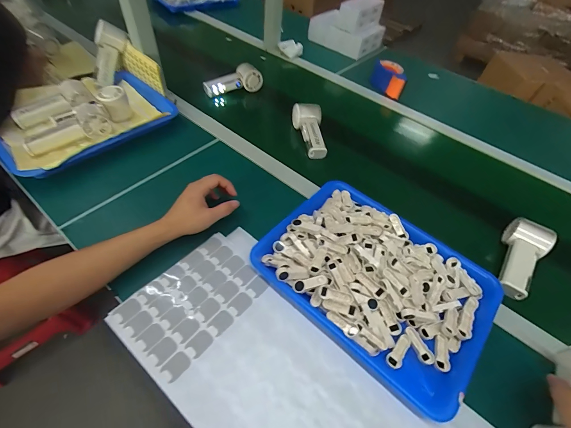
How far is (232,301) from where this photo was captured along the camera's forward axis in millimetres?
432

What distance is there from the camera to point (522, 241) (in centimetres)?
51.1

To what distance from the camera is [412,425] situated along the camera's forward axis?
35.0 centimetres

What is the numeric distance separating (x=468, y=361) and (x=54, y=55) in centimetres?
120.2

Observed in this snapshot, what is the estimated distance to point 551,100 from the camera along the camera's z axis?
1.495 meters

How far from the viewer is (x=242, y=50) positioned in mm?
1075

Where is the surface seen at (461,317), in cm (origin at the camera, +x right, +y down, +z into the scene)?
(25.8, 15.2, 42.9)

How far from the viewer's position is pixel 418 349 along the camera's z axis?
0.406 metres

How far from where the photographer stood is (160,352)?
15.05 inches

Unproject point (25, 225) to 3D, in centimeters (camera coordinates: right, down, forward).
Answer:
(-67.8, 3.1, 76.4)

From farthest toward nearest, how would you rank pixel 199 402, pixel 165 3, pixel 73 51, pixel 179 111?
pixel 165 3 → pixel 73 51 → pixel 179 111 → pixel 199 402

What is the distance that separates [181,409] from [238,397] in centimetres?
6.7

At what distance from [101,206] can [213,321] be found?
0.311 meters

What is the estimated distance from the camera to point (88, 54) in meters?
0.913

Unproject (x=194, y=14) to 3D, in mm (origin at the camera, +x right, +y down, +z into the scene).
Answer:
(-370, -811, 1191)

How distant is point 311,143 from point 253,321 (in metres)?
0.405

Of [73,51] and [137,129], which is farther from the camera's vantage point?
[73,51]

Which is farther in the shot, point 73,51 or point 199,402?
point 73,51

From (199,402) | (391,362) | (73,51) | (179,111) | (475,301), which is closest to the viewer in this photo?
(199,402)

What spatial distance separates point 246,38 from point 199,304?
960 mm

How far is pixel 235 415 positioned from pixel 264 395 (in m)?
0.040

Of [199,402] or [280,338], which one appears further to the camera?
[280,338]

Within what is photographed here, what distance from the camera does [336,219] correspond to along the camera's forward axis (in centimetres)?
51.8
